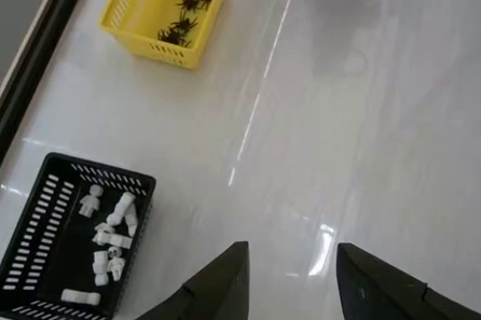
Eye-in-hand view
- Which side border of the image, left or right, has less space between it and the black basket near (45, 267)?
- left
- If the camera pans left, does the black basket near (45, 267) leave the frame earlier or later than whatever is at the centre right now?
- later
